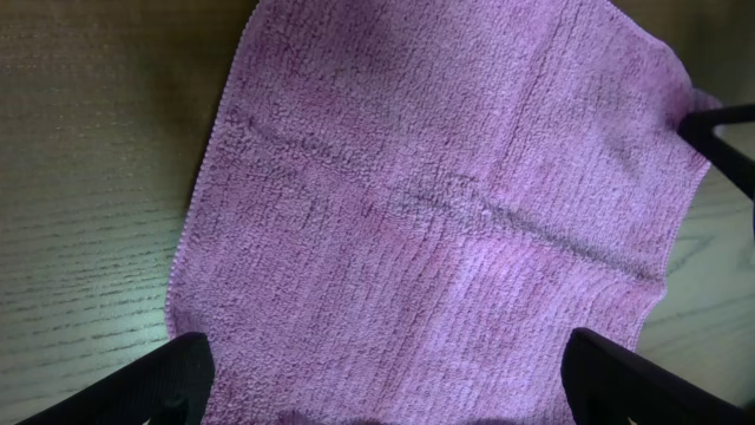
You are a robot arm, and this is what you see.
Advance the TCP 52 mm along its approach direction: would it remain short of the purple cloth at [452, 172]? yes
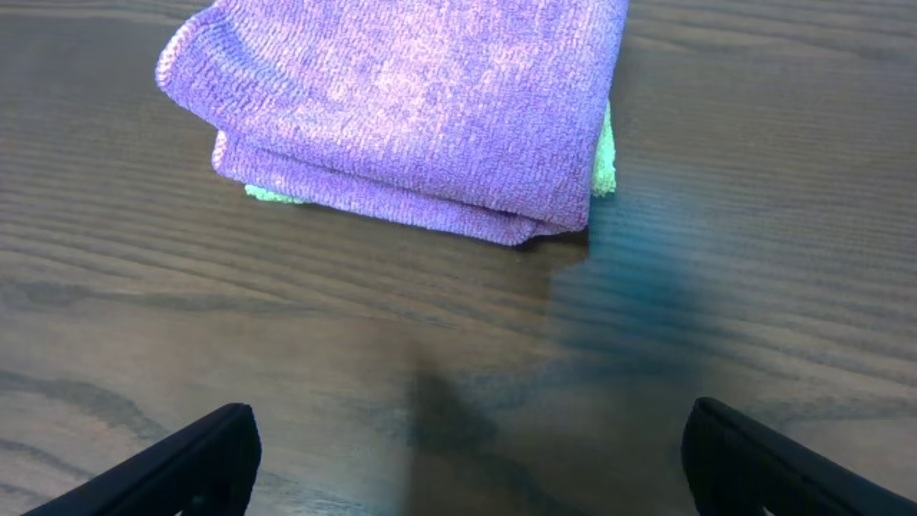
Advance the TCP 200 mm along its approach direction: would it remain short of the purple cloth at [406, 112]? no
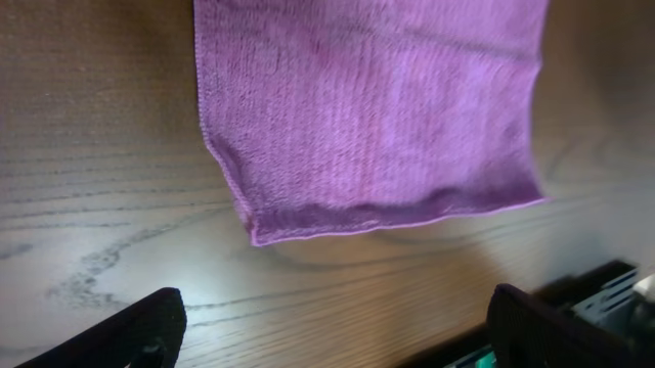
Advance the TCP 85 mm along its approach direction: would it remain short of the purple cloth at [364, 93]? yes
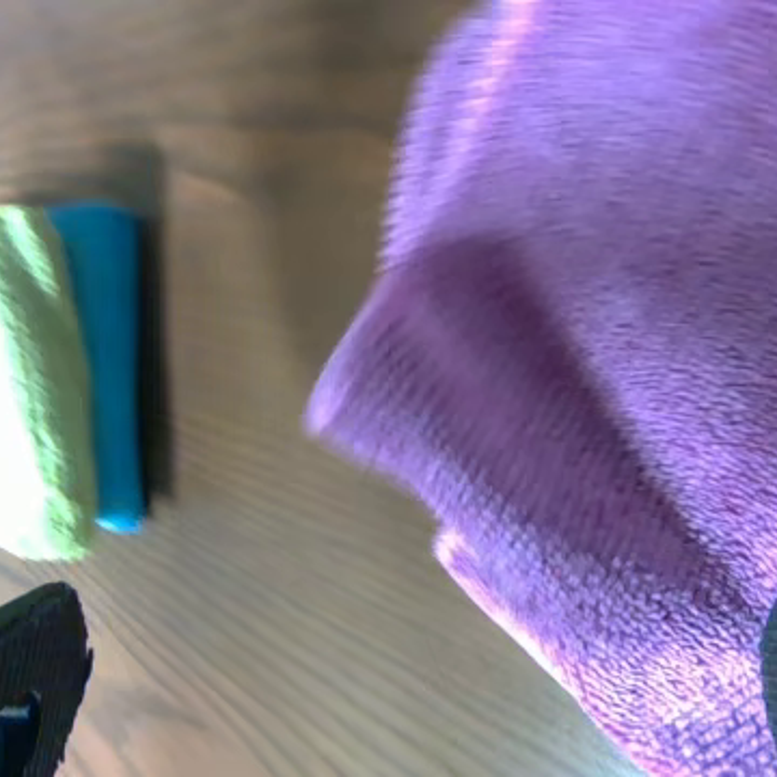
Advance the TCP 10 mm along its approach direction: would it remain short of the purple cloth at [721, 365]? yes
